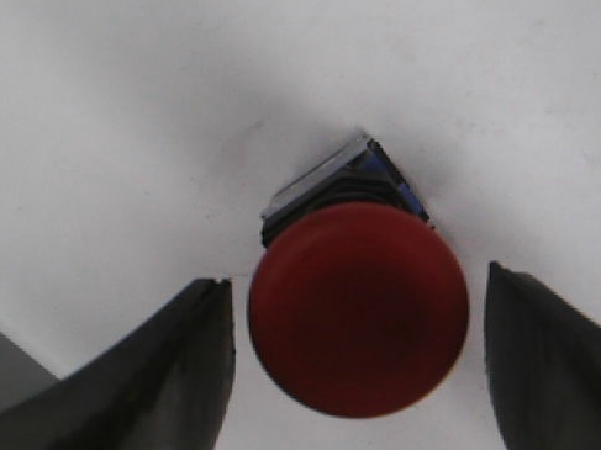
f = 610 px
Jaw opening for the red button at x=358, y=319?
Close to 0.037 metres.

